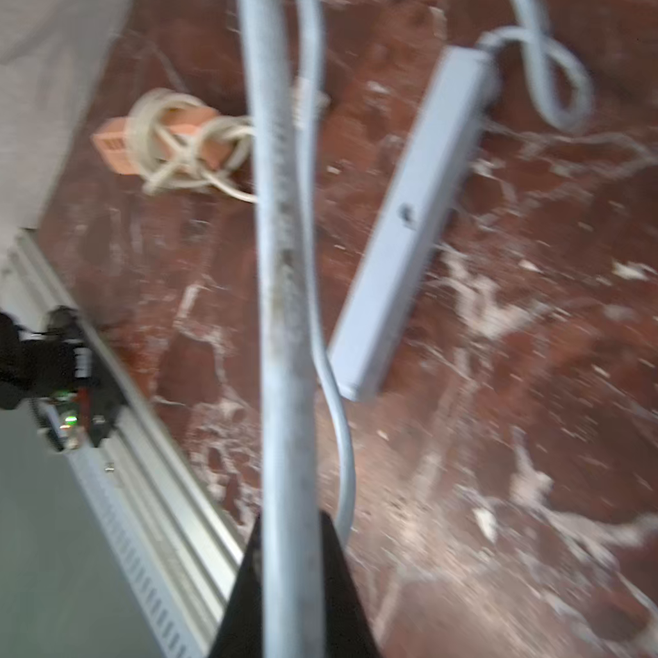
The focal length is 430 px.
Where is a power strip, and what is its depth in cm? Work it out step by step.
Position in the image: (446, 131)
Edges: (380, 210), (439, 234)
Size in pixels = √((439 − 380)² + (234 − 210)²) = 64 px
Physical size ≈ 4.5 cm
Depth = focal length × physical size / size in pixels = 430 × 4.5 / 64 = 30.2 cm
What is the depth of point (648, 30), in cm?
25.7
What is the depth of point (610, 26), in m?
0.27
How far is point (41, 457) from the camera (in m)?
0.57
